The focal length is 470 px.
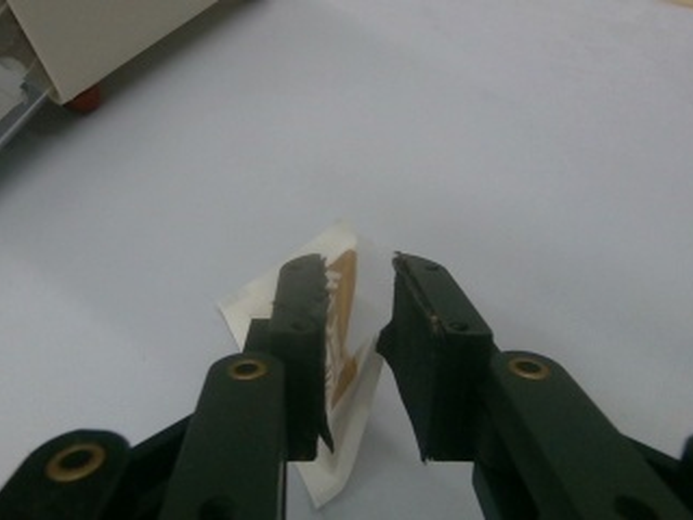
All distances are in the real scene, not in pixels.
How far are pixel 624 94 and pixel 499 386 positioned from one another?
0.673 feet

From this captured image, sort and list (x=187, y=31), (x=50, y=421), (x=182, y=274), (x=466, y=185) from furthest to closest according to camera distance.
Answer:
(x=187, y=31), (x=466, y=185), (x=182, y=274), (x=50, y=421)

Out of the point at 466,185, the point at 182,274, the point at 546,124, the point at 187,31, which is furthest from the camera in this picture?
the point at 187,31

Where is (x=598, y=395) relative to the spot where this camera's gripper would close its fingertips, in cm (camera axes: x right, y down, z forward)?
(7.3, 3.4, 3.1)

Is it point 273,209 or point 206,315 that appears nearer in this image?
point 206,315

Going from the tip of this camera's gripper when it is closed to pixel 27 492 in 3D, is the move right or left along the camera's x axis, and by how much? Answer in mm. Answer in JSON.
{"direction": "left", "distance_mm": 37}

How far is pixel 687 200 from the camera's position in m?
0.19

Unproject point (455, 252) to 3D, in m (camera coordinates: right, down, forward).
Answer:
(0.038, -0.003, 0.170)

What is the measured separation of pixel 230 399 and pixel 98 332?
0.351 feet

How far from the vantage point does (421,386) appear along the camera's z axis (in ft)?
0.27

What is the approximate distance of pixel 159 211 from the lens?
175 millimetres

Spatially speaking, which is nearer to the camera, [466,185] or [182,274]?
[182,274]

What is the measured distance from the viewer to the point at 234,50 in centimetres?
23.1

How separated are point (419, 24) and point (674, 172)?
0.450ft

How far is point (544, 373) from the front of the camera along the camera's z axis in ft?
0.23

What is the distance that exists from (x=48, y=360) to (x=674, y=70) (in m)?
0.29

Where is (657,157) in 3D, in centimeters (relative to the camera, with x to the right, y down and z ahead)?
(12.6, -4.2, 19.9)

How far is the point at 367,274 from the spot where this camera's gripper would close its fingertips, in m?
0.05

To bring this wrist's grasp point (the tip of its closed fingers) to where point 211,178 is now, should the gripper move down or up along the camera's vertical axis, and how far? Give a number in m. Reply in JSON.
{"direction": "up", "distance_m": 0.039}

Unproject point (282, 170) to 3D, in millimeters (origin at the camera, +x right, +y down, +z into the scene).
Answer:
(-26, -36, 188)

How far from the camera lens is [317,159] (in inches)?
7.55

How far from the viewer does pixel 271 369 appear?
0.226 feet

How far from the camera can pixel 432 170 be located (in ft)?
0.63

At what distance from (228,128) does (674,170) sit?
0.18 meters

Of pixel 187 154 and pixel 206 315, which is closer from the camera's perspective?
pixel 206 315

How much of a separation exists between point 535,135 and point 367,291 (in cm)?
10.6

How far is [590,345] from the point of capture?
152 mm
